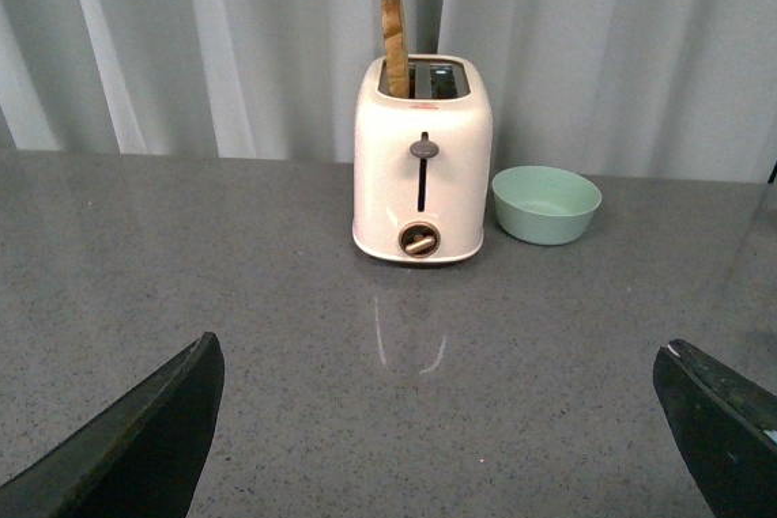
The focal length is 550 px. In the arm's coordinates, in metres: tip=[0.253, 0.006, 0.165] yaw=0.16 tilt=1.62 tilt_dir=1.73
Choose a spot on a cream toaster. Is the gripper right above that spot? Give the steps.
Cream toaster: at (423, 158)
Spot straight below the gripper: below the picture
Offset right in the picture ≈ 0.029 m
Offset up in the picture ≈ 0.372 m
Picture right, in the arm's axes = (cos(yaw), sin(yaw)) = (cos(0.16), sin(0.16)) = (0.987, 0.159)
Picture up, in the arm's axes = (-sin(yaw), cos(yaw)) = (-0.159, 0.987)
Move = offset right × picture right + offset up × picture up = 0.029 × (0.987, 0.159) + 0.372 × (-0.159, 0.987) = (-0.031, 0.372) m
New position = tip + move = (0.253, 0.006) + (-0.031, 0.372) = (0.222, 0.378) m
Length of the move = √((-0.031)² + 0.372²) = 0.373 m
Lined up (within 0.02 m)? 0.373 ≥ 0.02, so no
